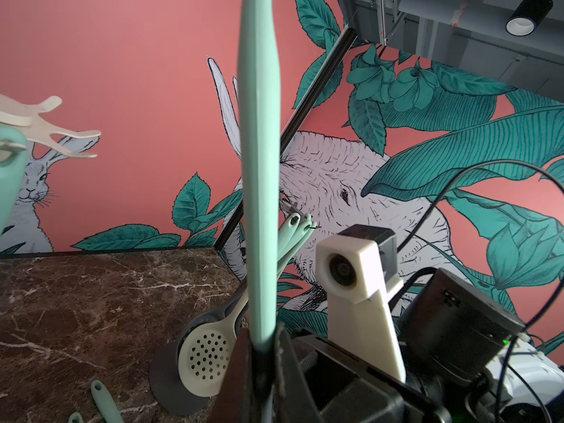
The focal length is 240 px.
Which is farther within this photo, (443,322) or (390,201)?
(390,201)

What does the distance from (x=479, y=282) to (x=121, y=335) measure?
2.881 ft

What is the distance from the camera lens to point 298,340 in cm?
17.0

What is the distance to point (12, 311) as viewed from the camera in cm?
37.3

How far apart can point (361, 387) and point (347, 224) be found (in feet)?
2.40

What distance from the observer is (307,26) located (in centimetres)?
73.8

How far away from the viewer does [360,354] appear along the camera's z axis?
159 millimetres

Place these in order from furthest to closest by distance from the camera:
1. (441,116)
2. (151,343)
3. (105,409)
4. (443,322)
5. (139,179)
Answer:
(441,116) > (139,179) > (151,343) > (105,409) > (443,322)

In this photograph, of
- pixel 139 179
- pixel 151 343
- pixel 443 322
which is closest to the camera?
pixel 443 322

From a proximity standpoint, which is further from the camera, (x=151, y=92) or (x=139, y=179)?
(x=139, y=179)

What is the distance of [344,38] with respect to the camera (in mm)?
861

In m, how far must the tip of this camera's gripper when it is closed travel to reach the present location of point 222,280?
0.80

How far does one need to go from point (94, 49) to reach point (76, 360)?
0.51m

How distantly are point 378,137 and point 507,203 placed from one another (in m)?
0.37

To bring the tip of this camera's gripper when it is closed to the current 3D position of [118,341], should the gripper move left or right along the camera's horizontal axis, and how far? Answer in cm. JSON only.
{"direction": "left", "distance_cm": 32.0}

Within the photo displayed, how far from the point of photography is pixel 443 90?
743 mm

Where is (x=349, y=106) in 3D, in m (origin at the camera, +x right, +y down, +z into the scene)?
(0.238, -0.352, 0.865)

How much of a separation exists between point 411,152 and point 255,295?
2.710ft

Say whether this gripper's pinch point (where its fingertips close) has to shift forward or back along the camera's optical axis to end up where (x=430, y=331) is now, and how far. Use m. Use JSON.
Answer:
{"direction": "forward", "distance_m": 0.099}

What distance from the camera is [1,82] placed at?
32.9 cm

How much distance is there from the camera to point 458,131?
719mm

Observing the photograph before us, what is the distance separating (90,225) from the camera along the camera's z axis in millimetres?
567

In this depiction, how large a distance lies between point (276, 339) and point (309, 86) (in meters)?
0.95

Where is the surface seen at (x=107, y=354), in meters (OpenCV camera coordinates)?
(-0.327, 0.251, 0.423)

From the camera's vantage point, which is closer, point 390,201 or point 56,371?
point 56,371

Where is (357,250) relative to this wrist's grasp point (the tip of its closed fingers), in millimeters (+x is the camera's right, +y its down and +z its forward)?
(48, -29, 37)

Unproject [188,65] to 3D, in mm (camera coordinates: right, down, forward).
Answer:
(-225, -326, 540)
